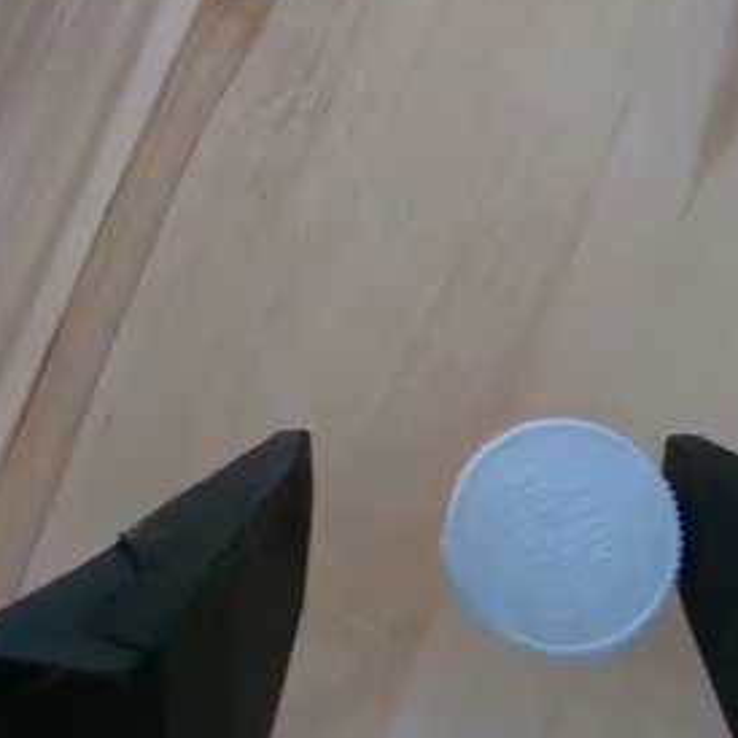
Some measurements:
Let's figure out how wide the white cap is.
25 mm.
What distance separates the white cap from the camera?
94 mm.
